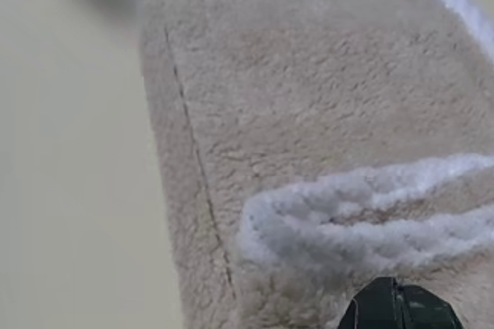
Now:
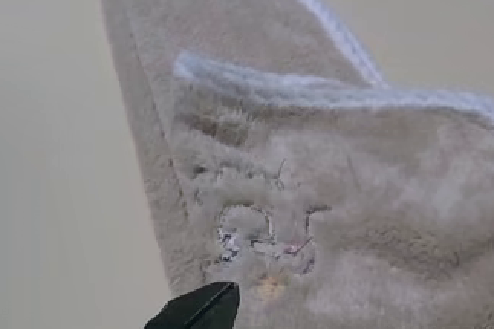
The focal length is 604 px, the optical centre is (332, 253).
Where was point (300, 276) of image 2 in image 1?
moved
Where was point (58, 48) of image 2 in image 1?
out of view
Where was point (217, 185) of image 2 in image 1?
moved
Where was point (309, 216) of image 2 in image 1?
moved
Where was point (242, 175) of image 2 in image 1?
moved
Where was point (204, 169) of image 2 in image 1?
moved
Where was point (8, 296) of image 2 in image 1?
out of view
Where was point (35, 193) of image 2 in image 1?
out of view
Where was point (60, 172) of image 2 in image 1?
out of view
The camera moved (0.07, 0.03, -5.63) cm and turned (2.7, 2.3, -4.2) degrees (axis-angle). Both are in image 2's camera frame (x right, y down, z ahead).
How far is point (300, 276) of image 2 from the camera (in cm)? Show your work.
Same point in image 1: it moved, so can't triangulate
Depth ≈ 19.1 cm
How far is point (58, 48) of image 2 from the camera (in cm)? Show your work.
Same point in image 1: out of view, so can't triangulate
Depth ≈ 28.4 cm
